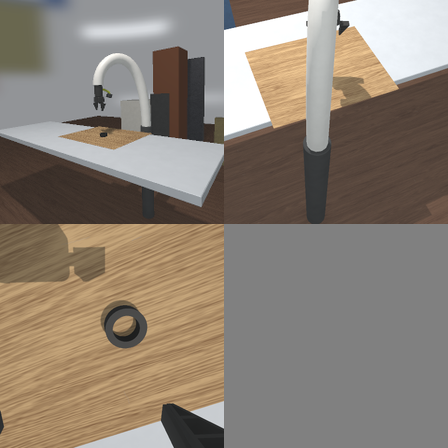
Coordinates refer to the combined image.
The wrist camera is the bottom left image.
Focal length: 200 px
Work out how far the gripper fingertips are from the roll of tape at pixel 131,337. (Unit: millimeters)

approx 160 millimeters

